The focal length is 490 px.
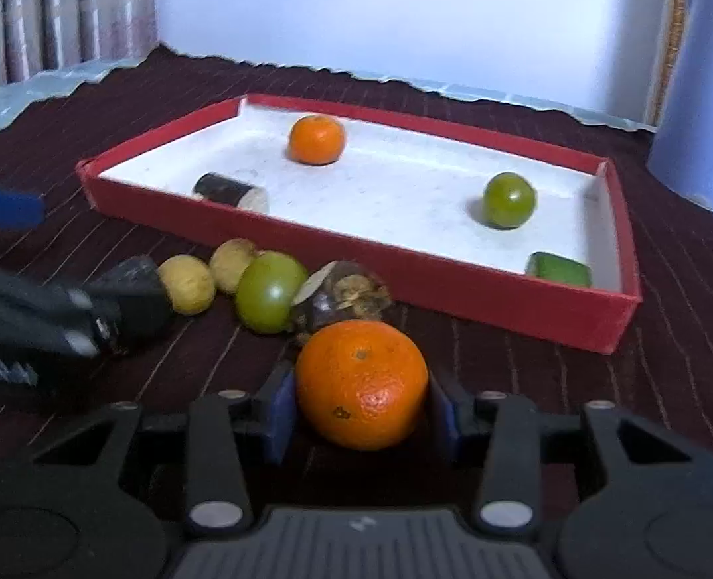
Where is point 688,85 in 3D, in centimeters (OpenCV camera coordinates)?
(29.9, -17.8, 34.3)

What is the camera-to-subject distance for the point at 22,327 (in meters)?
0.11

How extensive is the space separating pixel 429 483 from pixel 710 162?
1.249ft

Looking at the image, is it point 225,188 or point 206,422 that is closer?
point 206,422

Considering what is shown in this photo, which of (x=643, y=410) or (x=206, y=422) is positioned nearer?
(x=206, y=422)

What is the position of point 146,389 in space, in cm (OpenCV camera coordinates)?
(-8.0, 3.9, 17.4)

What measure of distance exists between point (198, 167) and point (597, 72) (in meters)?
0.73

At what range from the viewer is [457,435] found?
0.10 m

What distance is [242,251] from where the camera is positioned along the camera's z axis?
21.9 centimetres

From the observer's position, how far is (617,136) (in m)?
0.49

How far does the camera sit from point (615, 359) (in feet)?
0.65

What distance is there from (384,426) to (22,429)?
132mm

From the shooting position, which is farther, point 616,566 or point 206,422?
point 206,422

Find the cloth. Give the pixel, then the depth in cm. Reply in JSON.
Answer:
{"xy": [703, 290], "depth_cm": 24.5}

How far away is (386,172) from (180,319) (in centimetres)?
19.8

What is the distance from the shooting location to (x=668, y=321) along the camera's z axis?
22.1 cm

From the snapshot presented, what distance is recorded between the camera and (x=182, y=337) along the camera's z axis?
0.20 metres

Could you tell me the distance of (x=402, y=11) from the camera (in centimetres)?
83.7
